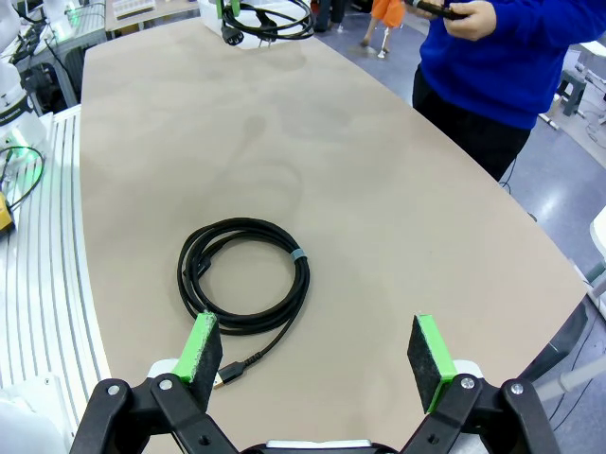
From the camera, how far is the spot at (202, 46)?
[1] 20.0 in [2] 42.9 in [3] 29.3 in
3

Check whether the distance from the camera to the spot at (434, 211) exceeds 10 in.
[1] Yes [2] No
1

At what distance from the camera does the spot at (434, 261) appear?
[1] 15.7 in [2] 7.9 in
1

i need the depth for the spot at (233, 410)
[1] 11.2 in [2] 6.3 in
1

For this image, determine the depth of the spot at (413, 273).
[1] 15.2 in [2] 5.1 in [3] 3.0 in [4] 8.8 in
1

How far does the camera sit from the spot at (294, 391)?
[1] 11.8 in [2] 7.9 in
1

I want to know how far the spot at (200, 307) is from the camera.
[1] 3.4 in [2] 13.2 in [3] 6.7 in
2

